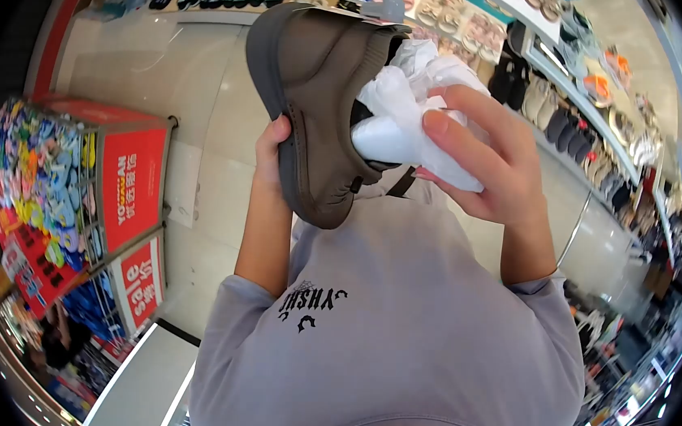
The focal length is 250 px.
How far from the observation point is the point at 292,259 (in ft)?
1.392

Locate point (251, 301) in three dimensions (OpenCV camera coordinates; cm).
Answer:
(-12.2, 12.1, 30.9)

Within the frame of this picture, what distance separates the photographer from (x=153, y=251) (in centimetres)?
143.0

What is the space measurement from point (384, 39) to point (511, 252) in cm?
27.3

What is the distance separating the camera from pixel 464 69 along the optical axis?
4.93 inches

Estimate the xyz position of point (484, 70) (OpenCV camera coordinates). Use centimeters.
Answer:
(66.9, -66.4, 87.6)

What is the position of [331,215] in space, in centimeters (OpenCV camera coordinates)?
(-1.2, 0.3, 30.4)

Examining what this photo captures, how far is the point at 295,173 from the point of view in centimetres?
25.5

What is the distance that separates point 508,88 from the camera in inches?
33.44

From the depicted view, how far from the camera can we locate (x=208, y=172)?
4.894 feet

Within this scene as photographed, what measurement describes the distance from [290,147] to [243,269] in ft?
0.661

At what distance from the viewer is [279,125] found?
0.198 m

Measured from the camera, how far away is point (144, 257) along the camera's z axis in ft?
4.298

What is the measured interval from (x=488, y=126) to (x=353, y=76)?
8.7cm

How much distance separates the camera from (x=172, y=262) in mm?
1694
